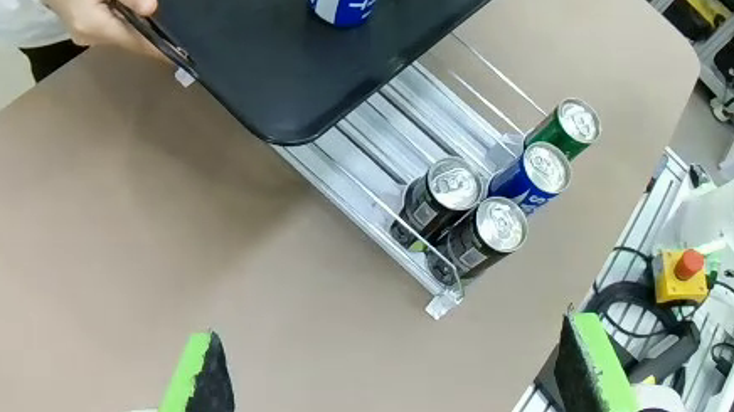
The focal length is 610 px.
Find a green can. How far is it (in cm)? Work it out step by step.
Position in the image: (573, 126)
Opposite edges: (547, 117), (582, 152)
Size in pixels = sqrt((582 - 547)**2 + (152 - 117)**2) = 49 px
Real size ~ 4.9 cm
Distance = focal length * real size / size in pixels = 610 * 4.9 / 49 = 61.0 cm
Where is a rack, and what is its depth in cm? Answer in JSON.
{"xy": [450, 103], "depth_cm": 71.4}
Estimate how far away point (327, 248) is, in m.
0.605
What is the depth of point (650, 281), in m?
0.864
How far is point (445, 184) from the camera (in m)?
0.523
